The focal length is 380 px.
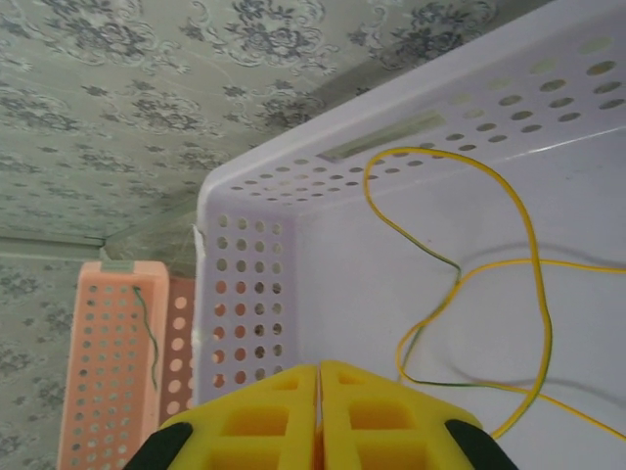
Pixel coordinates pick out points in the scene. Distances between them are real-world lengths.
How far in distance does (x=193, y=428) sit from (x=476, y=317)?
0.565 feet

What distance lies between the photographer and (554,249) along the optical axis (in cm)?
17.8

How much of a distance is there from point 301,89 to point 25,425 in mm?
661

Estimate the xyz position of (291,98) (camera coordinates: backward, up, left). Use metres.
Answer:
(-0.258, 0.093, 0.015)

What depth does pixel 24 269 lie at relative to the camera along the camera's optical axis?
1.982ft

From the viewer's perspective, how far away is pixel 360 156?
20.5 centimetres

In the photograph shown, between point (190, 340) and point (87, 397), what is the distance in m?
0.22

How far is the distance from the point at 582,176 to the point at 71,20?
253 mm

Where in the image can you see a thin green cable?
(151, 342)

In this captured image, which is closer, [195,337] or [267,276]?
[195,337]

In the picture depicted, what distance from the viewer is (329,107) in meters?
0.27

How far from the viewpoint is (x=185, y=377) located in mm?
277

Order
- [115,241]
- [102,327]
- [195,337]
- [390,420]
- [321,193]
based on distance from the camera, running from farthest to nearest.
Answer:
[115,241] > [102,327] > [321,193] > [195,337] > [390,420]

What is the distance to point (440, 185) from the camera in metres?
0.22

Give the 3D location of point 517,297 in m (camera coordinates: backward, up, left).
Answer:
(-0.187, -0.030, -0.100)

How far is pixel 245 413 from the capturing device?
0.07 m

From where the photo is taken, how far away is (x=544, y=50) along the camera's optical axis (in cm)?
12.6

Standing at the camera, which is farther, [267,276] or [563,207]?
[267,276]
